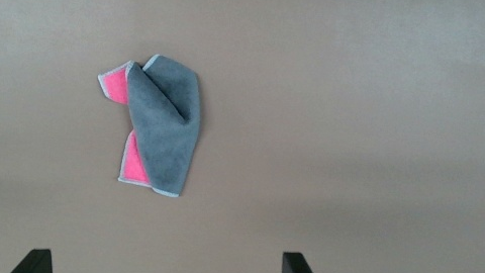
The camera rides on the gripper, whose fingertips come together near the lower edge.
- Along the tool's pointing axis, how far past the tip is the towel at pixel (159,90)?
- 0.410 m.
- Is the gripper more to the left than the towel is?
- No.
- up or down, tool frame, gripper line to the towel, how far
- 0.052 m up.
